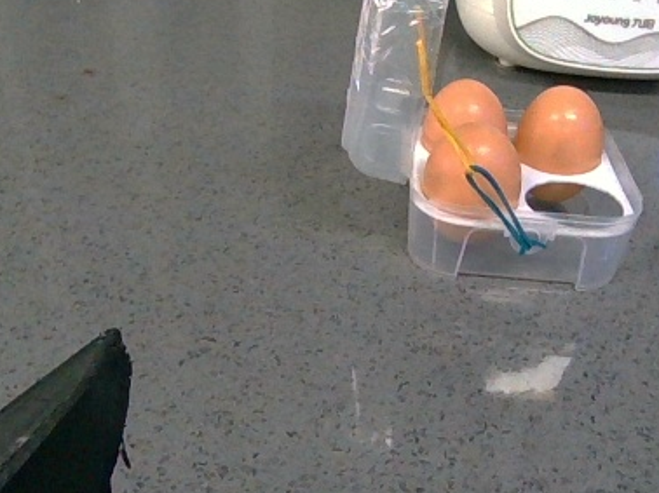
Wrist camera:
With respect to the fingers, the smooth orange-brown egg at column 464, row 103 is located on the right.
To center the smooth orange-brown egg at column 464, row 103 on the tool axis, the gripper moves 44 mm to the right and 48 mm down.
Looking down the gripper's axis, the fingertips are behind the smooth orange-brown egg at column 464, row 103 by 224 mm.
